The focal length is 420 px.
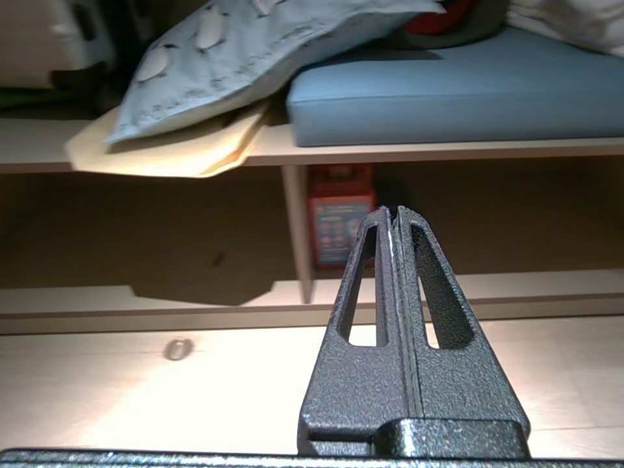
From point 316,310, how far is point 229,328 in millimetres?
203

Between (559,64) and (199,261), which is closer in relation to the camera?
(559,64)

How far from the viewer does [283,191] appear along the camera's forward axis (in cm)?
122.4

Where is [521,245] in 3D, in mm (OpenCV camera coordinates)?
(506, 27, 975)

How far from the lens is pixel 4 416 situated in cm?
86.4

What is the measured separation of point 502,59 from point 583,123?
174 mm

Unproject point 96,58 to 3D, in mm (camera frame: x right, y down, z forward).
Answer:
(-376, -308, 785)

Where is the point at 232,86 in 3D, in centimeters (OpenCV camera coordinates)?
(-12.7, -24.1, 70.6)

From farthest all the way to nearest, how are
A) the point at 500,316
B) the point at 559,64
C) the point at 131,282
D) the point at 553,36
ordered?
the point at 131,282 → the point at 500,316 → the point at 553,36 → the point at 559,64

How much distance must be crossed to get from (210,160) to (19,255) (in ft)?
2.441

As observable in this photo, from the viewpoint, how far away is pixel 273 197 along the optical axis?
1.215m

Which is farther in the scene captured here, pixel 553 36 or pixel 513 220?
pixel 513 220

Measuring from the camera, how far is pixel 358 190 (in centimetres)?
88.3

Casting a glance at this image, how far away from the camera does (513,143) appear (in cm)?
66.3

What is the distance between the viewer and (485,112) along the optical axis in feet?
2.106

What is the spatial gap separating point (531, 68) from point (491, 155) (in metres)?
0.159

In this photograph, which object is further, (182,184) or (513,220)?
(182,184)

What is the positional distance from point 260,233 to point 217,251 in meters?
0.116

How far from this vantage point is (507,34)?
0.790m

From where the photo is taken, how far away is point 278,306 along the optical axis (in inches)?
35.84

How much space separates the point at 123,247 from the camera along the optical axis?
110.3 cm

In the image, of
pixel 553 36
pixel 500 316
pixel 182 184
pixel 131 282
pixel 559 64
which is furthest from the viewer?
pixel 182 184

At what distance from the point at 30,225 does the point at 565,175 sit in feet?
4.937
